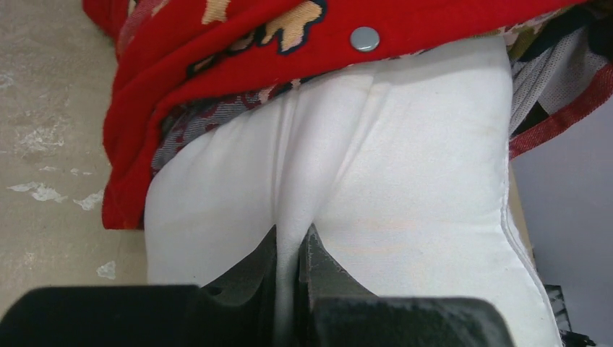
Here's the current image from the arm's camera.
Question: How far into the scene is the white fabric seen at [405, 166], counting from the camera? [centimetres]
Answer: Around 16.9 cm.

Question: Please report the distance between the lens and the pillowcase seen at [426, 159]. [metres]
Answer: Around 0.174 m.

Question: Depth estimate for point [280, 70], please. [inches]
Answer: Around 5.8 in.

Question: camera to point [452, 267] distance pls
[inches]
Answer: Around 6.7 in.

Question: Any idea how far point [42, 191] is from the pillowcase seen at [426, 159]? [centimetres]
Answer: Around 33.5 cm.

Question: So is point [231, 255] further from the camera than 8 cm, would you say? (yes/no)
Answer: Yes.

